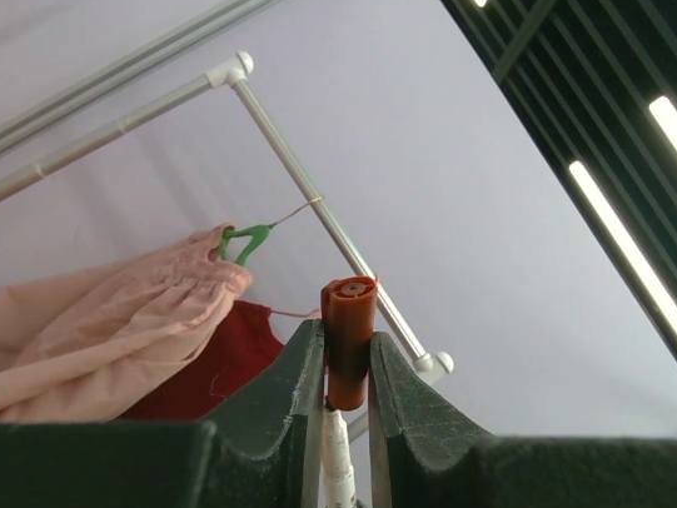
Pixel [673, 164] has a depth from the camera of 2.264 m.
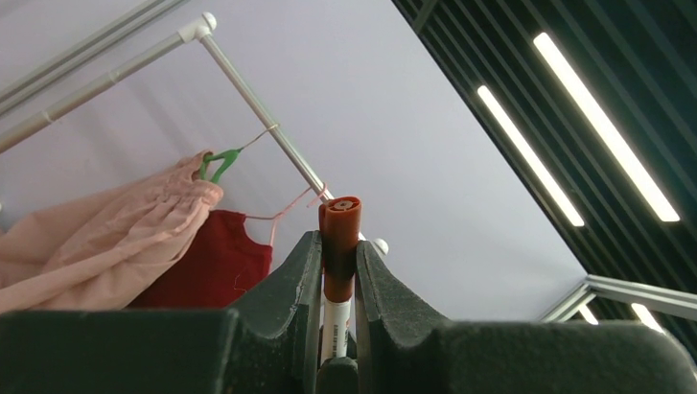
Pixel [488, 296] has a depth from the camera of 0.875 m.
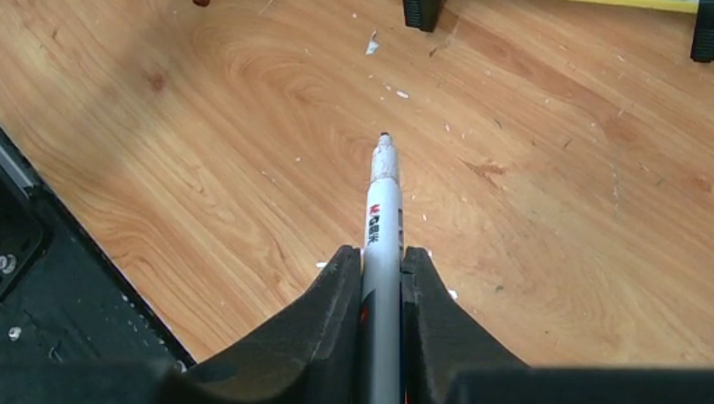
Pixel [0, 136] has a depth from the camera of 0.517 m.
